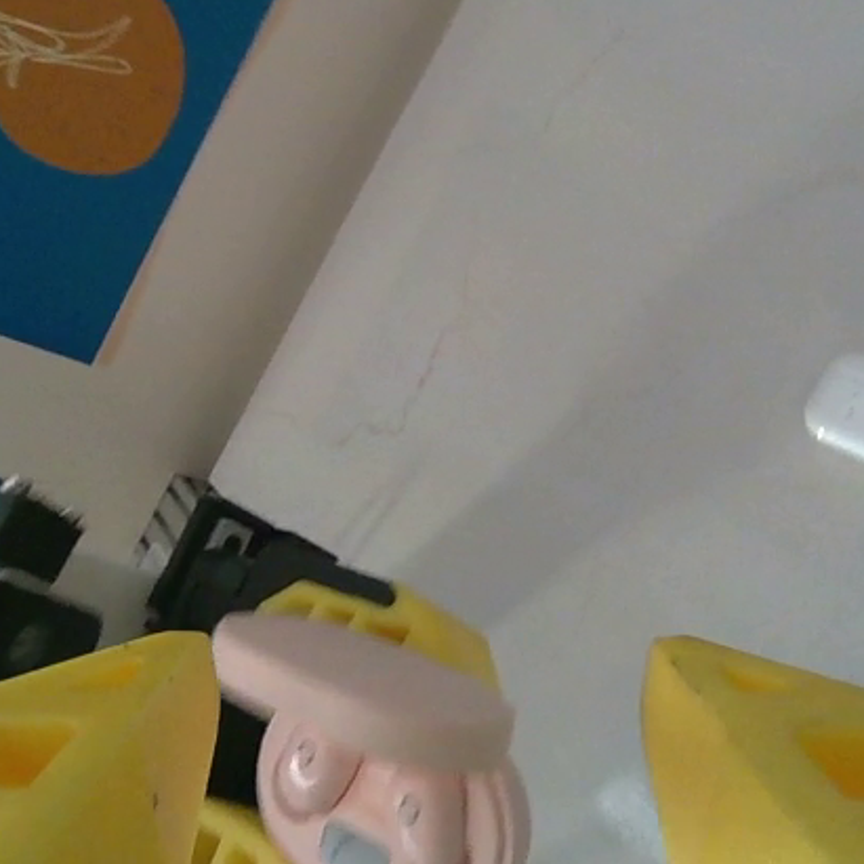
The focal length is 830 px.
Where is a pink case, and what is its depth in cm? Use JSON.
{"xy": [377, 745], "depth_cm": 12.8}
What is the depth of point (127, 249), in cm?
70.8
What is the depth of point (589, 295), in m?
0.524
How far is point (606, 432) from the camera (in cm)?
48.2
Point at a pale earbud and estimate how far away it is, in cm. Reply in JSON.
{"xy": [429, 797], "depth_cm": 14.7}
